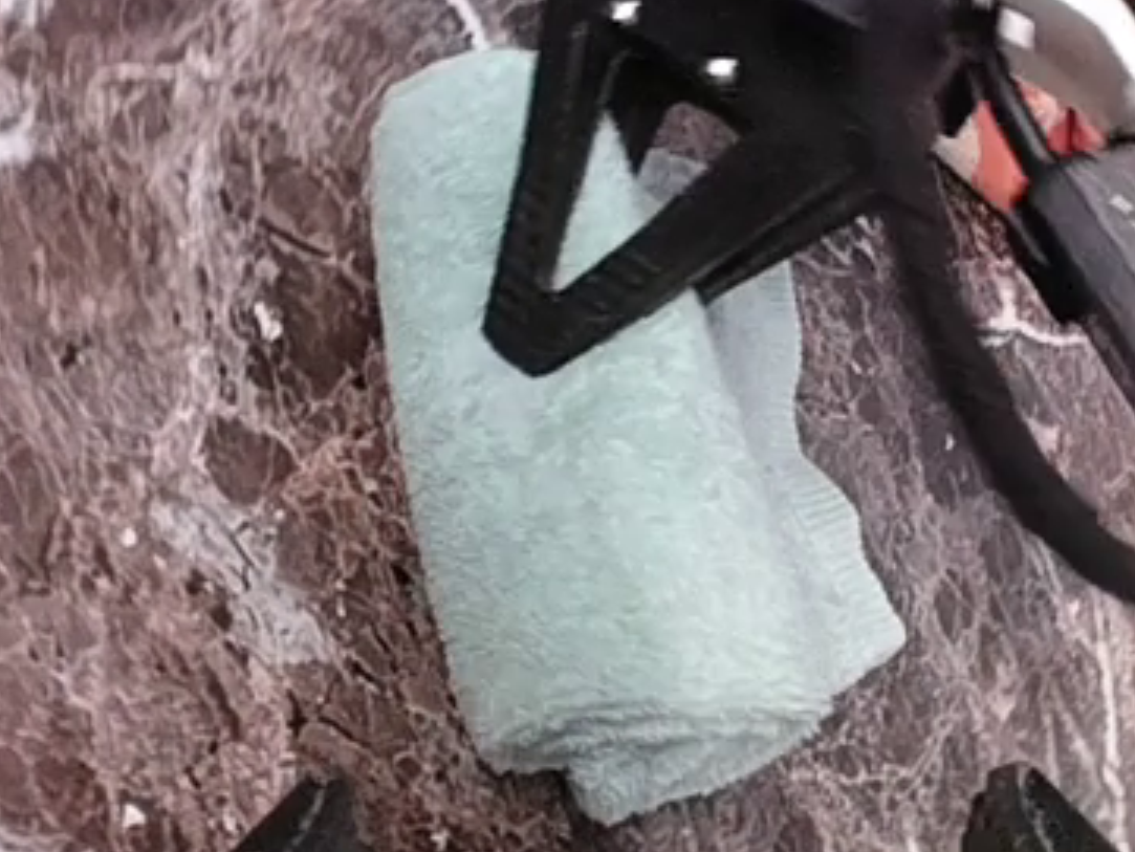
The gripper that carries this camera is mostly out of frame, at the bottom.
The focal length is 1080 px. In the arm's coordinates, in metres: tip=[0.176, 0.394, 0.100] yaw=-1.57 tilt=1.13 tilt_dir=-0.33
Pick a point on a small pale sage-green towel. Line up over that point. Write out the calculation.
Small pale sage-green towel: at (655, 598)
Where the gripper would land: (353, 847)
Error right in the image ~ 0.024 m
Error up in the image ~ 0.036 m
Image right, in the arm's axes = (cos(yaw), sin(yaw)) = (cos(-1.57), sin(-1.57)) = (0.001, -1.000)
Image up, in the arm's axes = (-sin(yaw), cos(yaw)) = (1.000, 0.001)
Move = error right * image right + error up * image up = 0.024 * (0.001, -1.000) + 0.036 * (1.000, 0.001) = (0.036, -0.024) m
Target = tip + move = (0.176, 0.394) + (0.036, -0.024) = (0.212, 0.370) m
Distance to move = sqrt(0.036**2 + (-0.024)**2) = 0.043 m
Lined up already (within 0.02 m)? 0.043 >= 0.02, so no
